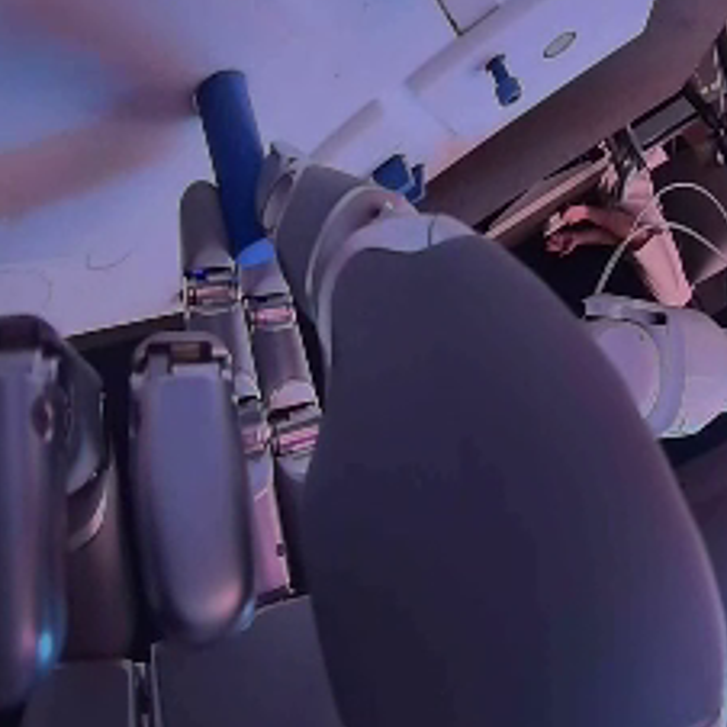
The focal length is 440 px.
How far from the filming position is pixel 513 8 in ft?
0.516

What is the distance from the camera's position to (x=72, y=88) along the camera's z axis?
0.309ft

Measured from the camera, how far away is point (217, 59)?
11.8 centimetres

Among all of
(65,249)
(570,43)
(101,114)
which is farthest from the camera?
(570,43)

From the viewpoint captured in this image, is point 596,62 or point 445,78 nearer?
point 445,78

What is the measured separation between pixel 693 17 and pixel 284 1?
1.299 feet

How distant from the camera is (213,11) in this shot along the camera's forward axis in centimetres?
10.0

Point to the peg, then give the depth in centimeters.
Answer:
(226,152), 11.6 centimeters

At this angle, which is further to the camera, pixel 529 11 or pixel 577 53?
pixel 577 53

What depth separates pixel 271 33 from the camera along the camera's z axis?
0.392 feet

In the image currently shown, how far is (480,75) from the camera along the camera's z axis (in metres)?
0.199

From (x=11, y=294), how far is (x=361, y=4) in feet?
0.577

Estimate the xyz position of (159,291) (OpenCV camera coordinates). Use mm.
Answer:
(-127, -35, 252)

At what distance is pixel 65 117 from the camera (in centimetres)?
10.1

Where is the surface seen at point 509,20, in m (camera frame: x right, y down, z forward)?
(0.065, -0.121, 0.162)

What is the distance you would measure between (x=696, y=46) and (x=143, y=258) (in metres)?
0.566

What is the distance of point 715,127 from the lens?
0.638 m

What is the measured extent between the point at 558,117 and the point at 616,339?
0.600 ft
